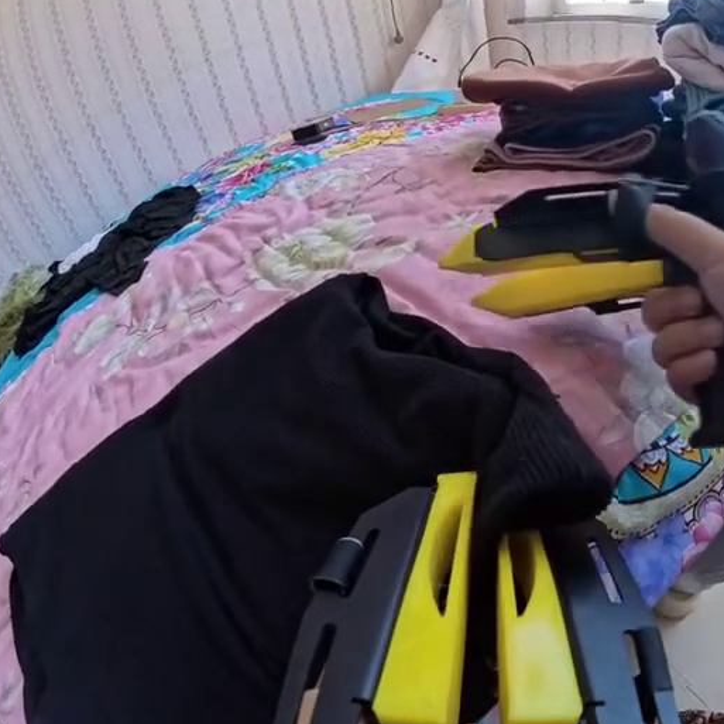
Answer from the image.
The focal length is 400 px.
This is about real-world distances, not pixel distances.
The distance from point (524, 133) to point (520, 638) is 26.3 inches.
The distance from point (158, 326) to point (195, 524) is 14.4 inches.
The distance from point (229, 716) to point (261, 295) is 16.3 inches.
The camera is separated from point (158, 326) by 20.6 inches.
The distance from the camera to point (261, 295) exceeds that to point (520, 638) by 16.6 inches.
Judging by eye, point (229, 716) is 6.0 inches from the camera.
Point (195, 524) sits 9.2 inches from the camera.
